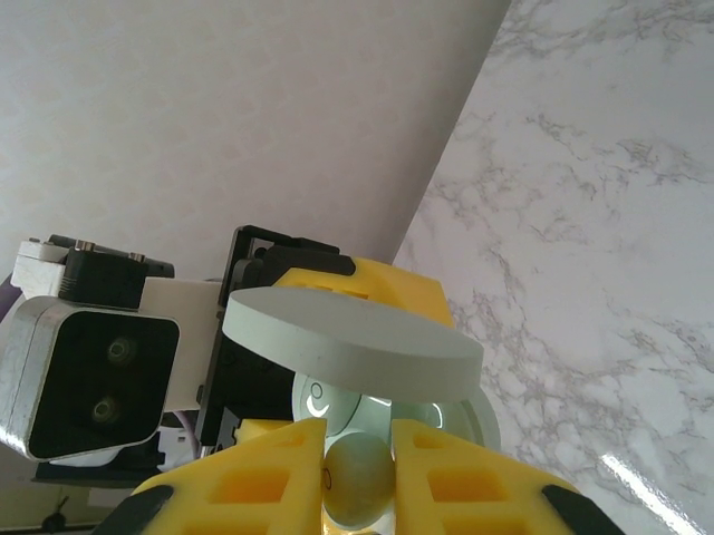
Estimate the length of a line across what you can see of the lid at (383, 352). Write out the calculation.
Physical size ≈ 5.1 cm
Opposite edges: (227, 311), (479, 378)
Size in the image = √((479 - 227)² + (378 - 311)²) = 261 px
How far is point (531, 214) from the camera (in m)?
0.52
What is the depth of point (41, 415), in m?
0.11
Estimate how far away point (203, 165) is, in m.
0.62
